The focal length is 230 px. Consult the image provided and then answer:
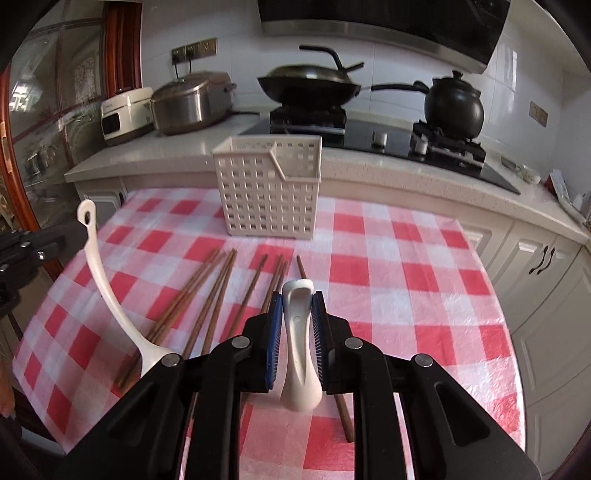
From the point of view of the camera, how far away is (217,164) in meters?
0.28

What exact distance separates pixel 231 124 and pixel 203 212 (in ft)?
1.45

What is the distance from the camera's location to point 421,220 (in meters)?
0.42

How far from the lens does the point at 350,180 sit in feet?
1.36

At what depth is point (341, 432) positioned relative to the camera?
6.11 inches

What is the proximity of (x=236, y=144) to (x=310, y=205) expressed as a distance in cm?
15.9

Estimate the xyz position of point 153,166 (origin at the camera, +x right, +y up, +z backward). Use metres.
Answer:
(-0.350, 0.191, -0.455)

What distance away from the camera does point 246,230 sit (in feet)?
1.18

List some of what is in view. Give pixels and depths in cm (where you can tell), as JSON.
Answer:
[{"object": "white basket", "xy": [270, 188], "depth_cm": 30.7}, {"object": "long white spoon", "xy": [107, 291]}, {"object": "short white spoon", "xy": [299, 351]}]

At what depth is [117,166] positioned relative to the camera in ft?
1.53

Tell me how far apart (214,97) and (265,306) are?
0.71m

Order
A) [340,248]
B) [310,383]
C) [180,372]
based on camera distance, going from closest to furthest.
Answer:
1. [180,372]
2. [310,383]
3. [340,248]

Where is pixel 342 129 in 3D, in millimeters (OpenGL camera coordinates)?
(125, 309, -553)

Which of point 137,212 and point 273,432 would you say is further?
point 137,212

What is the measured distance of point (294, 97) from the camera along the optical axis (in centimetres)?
50.7

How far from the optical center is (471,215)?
422 mm

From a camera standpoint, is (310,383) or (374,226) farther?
(374,226)

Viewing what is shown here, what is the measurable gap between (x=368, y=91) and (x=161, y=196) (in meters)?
0.86
